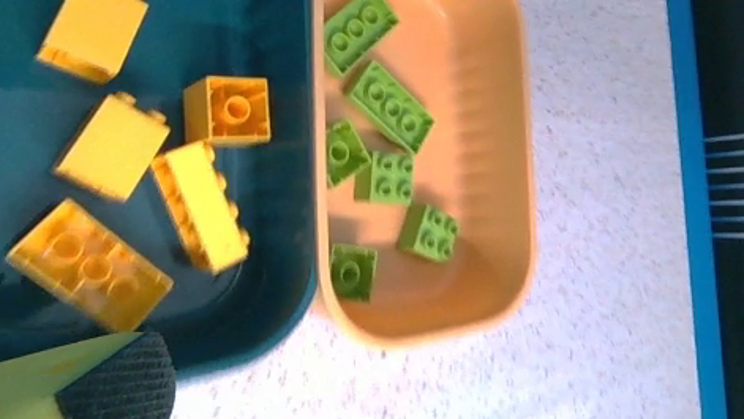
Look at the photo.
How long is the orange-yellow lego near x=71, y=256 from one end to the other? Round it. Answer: Estimated 0.06 m.
